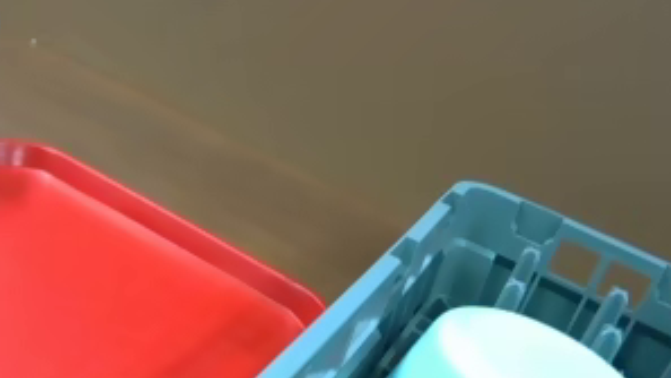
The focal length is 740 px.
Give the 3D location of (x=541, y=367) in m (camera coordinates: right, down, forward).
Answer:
(0.085, 0.075, 0.314)

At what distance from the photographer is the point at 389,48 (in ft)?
2.074

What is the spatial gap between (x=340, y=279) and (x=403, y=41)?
0.720 ft

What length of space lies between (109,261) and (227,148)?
245 mm

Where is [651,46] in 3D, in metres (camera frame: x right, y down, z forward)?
(0.232, -0.106, 0.557)

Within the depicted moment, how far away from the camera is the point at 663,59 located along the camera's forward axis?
0.556 meters

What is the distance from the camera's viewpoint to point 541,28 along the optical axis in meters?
0.582

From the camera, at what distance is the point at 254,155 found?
2.251 feet

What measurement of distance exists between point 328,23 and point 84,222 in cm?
28.7

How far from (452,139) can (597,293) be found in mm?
192

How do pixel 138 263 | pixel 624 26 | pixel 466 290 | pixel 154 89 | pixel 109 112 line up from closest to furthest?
pixel 138 263 < pixel 466 290 < pixel 624 26 < pixel 109 112 < pixel 154 89

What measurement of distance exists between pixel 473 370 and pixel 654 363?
23.0 cm

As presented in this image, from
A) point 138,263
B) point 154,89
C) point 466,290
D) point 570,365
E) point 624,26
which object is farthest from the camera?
point 154,89

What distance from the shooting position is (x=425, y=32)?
0.618 metres

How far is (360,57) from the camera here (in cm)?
64.5

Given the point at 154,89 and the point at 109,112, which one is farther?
the point at 154,89

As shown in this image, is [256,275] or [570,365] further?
[256,275]

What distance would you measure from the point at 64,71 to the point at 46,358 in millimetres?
443

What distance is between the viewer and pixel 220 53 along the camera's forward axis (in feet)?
2.287

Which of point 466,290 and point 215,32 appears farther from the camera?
point 215,32

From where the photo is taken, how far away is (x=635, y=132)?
1.892 feet

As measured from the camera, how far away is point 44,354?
1.193 feet

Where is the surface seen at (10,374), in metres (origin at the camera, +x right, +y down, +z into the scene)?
(-0.158, 0.090, 0.344)
